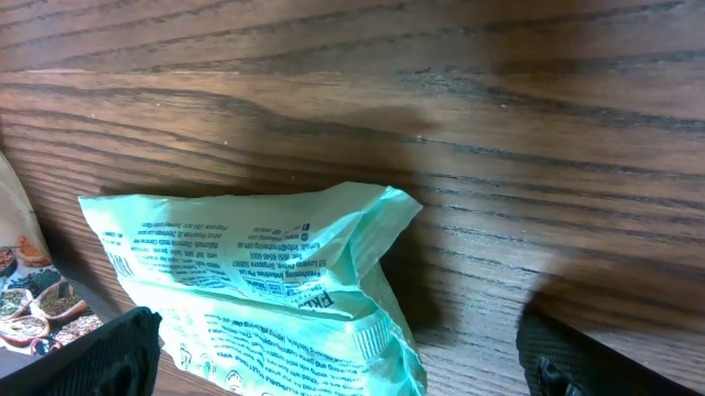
Compared with the fingertips, the teal packet @ (x=253, y=268) sits off to the side by 2.2 cm to the left.
